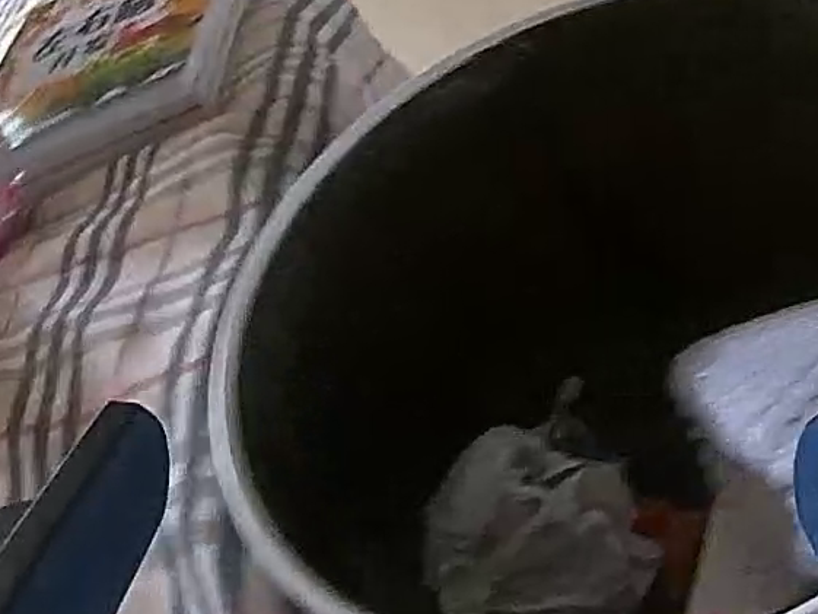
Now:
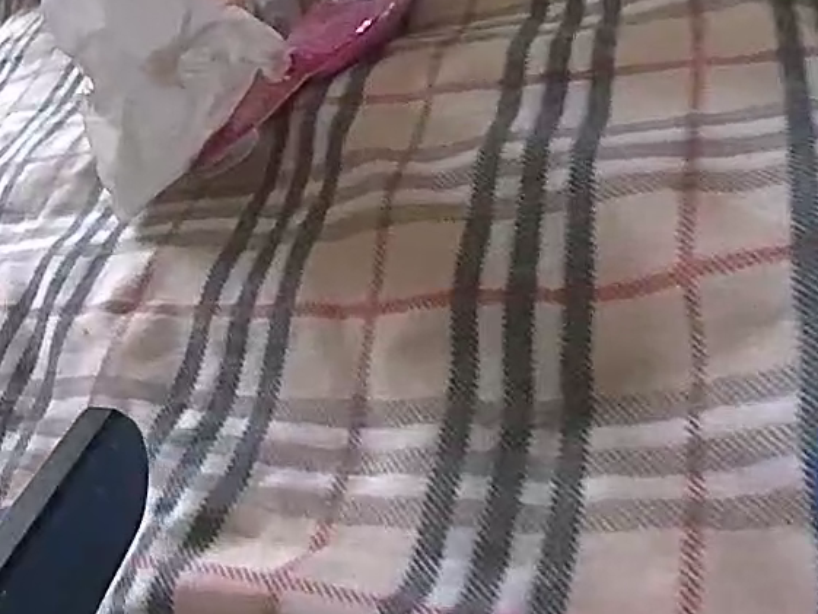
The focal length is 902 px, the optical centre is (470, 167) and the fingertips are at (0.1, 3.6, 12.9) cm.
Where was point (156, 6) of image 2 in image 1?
out of view
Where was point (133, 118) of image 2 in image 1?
out of view
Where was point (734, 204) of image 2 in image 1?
[153, 343]
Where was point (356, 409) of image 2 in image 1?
out of view
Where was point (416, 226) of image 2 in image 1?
out of view
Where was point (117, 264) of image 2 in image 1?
out of view
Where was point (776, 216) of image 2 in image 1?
[168, 349]
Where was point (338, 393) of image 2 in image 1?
out of view
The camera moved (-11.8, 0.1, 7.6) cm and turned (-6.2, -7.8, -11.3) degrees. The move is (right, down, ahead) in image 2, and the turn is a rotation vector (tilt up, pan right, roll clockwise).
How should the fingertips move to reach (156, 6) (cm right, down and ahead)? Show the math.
Match in image 1: out of view, so can't triangulate
Estimated depth: about 25.2 cm
Right of the camera: about -9.3 cm
Down from the camera: about -4.7 cm
Offset = (right, down, depth) - fingertips = (-9.3, -4.7, 25.2) - (0.1, 3.6, 12.9) = (-9.4, -8.3, 12.3) cm
Between the fingers? no
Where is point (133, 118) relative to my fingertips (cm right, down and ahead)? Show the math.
Match in image 1: out of view, so can't triangulate
Estimated depth: about 25.1 cm
Right of the camera: about -9.9 cm
Down from the camera: about -1.4 cm
Offset = (right, down, depth) - fingertips = (-9.9, -1.4, 25.1) - (0.1, 3.6, 12.9) = (-10.0, -5.0, 12.2) cm
Between the fingers? no
